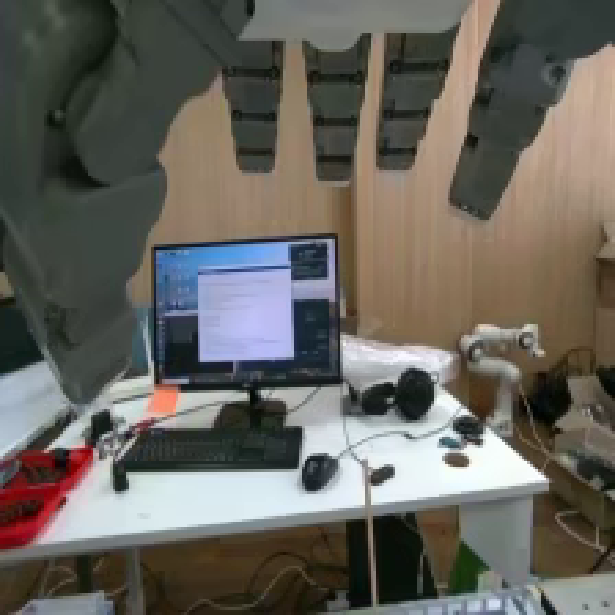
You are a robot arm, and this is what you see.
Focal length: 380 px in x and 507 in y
From the viewpoint of this photo, point x=558, y=347 is 115.0in away.
Measured from the camera, point x=446, y=528 is 75.7in away.
Point x=446, y=528 and point x=59, y=421 sit about 69.6in from each other.
In camera coordinates, point x=399, y=402 has a depth of 41.3in.
By my estimate, point x=418, y=424 is 40.1in from the camera.
Of point x=34, y=542 and point x=59, y=421, the camera is closer to point x=34, y=542.
